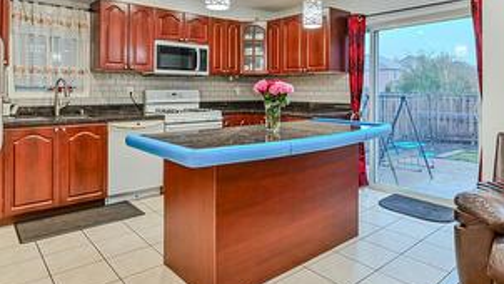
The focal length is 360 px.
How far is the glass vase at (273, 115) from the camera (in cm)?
275.6
